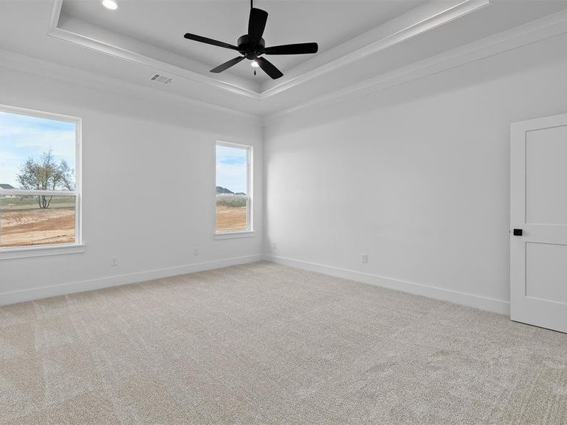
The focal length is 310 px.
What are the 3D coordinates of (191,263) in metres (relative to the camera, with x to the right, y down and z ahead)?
(-1.57, 0.87, 5.15)

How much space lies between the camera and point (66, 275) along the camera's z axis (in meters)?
3.89

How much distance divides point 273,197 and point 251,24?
12.0 feet

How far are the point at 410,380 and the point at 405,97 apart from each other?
349cm

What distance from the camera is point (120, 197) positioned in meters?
4.35

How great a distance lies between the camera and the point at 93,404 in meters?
1.76

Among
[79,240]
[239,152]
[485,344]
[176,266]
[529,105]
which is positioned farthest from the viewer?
[239,152]

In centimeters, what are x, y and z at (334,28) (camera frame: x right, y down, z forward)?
(60, -217, 365)

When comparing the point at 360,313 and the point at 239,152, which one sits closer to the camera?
the point at 360,313

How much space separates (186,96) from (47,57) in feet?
6.05

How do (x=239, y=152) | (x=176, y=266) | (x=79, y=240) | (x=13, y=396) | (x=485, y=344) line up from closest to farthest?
(x=13, y=396) < (x=485, y=344) < (x=79, y=240) < (x=176, y=266) < (x=239, y=152)

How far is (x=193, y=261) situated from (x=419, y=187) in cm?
366

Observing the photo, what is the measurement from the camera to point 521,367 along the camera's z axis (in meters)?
2.31

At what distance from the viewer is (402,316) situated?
328 cm

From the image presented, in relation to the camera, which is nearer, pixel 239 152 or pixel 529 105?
pixel 529 105

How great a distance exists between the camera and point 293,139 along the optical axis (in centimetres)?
572

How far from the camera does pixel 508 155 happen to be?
11.1ft

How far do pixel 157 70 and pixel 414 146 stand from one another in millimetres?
3519

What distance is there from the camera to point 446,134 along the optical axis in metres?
3.84

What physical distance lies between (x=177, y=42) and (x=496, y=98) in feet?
12.5

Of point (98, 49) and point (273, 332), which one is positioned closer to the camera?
point (273, 332)

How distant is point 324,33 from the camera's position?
148 inches

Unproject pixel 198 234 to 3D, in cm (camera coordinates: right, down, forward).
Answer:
(-147, 37, 525)
